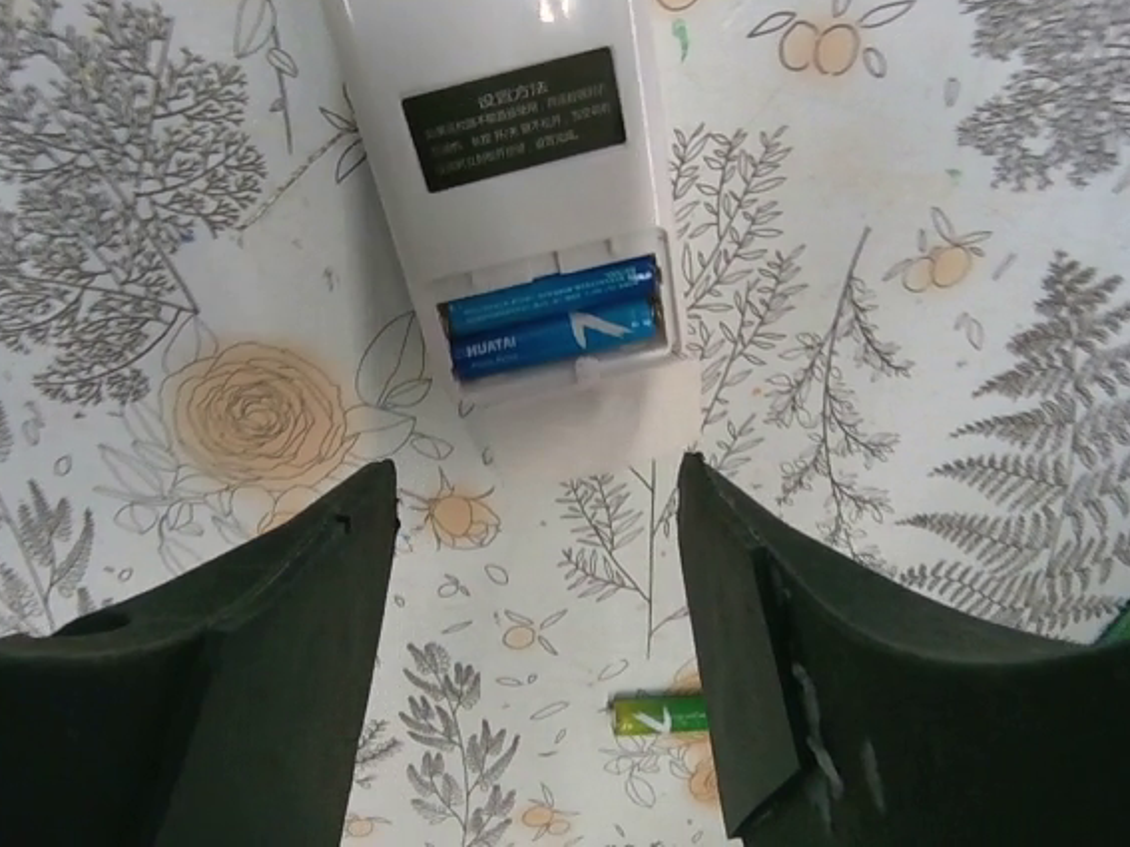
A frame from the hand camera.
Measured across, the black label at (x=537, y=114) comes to 1.6 centimeters.
